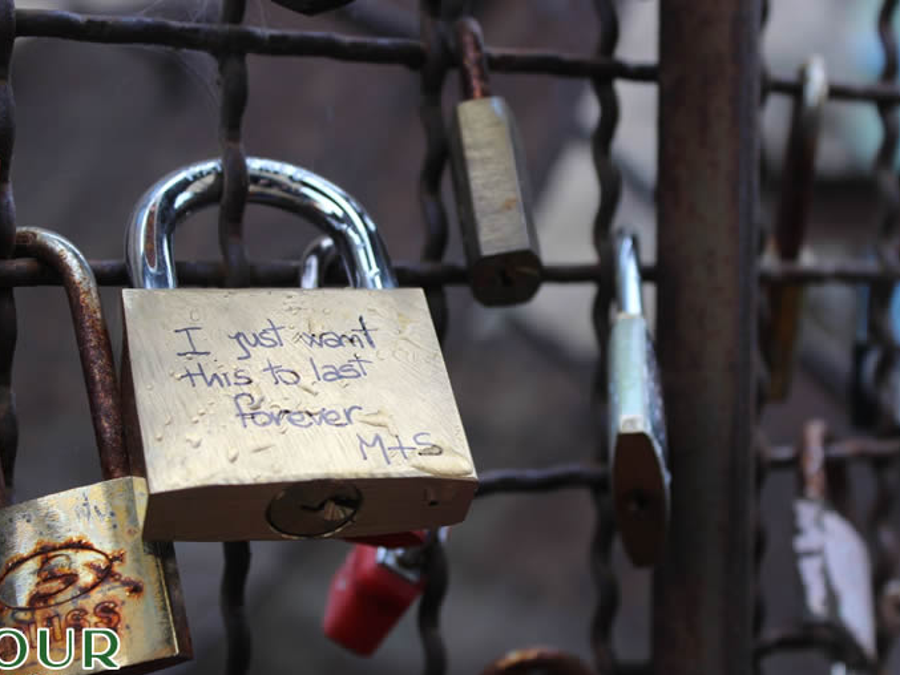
Question: What is the real-world size of the silver padlock at pixel (634, 416) at its longest?
Answer: 6.5 cm

Question: Between the padlock shackle at pixel (262, 192) and the brass padlock at pixel (73, 544), what's closest to the camera?
Answer: the brass padlock

Question: Need the padlock shackle at pixel (262, 192)'s length.
Answer: 4.5 cm

Question: What's the z-distance of the red padlock at pixel (371, 595) from the camera?
Answer: 30.9 cm

